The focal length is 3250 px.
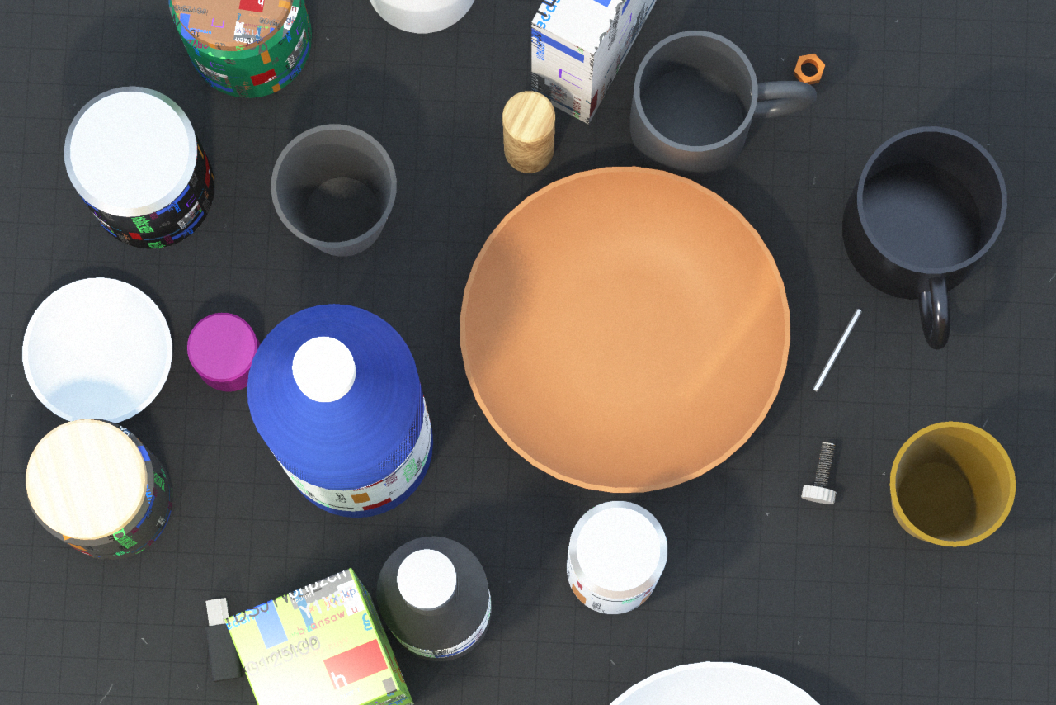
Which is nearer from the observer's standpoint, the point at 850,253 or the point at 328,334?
the point at 328,334

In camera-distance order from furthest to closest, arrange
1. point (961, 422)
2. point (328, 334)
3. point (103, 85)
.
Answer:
point (103, 85) > point (961, 422) > point (328, 334)

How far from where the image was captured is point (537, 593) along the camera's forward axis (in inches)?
73.94

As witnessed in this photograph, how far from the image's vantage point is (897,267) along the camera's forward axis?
1.821m

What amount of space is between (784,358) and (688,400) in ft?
0.220

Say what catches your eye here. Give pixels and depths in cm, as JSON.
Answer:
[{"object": "mug", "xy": [703, 104], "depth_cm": 191.6}, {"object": "cylinder", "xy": [529, 131], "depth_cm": 182.6}]

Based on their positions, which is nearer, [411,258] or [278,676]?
[278,676]

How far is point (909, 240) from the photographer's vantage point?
190.3 centimetres

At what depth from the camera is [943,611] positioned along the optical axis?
6.155ft

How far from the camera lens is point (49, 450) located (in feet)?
5.811

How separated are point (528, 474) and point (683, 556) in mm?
102

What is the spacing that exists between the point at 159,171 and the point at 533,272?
0.765 ft

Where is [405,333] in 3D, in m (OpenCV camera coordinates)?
(-0.072, -0.011, 1.900)

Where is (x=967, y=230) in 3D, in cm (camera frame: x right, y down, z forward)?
(25.7, -7.1, 190.4)

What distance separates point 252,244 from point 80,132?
147 mm

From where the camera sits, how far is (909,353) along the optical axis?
74.72 inches

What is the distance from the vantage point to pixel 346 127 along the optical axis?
71.98 inches

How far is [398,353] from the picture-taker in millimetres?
1652
